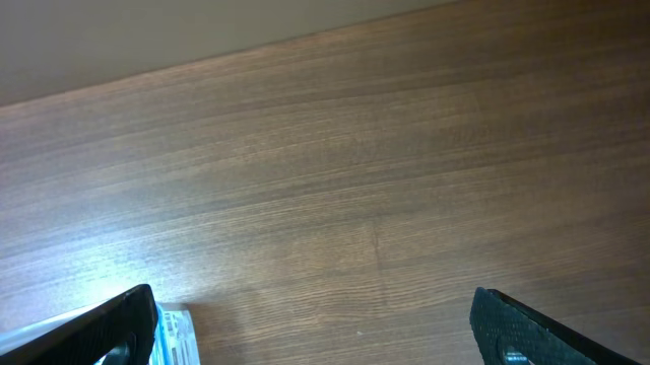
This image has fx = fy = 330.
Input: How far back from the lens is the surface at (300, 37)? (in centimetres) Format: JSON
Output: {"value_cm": 47.7}
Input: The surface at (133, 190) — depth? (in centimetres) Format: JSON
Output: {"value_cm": 41.8}
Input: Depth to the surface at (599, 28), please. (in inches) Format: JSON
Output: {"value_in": 17.6}
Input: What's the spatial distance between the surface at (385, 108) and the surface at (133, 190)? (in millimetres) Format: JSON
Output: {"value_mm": 340}
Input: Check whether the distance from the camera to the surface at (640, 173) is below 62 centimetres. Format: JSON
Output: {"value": true}
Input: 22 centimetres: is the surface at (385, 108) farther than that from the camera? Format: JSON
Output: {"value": true}
